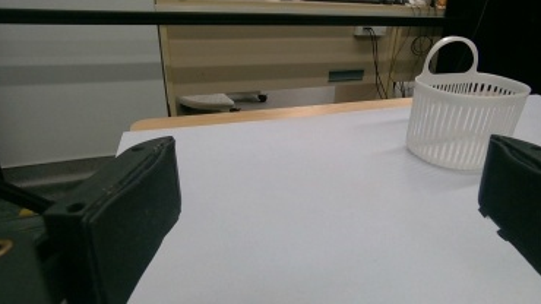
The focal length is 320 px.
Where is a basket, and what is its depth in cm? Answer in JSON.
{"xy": [467, 103], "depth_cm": 33.2}
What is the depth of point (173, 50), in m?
1.367
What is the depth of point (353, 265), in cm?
23.9
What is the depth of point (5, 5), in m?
1.108
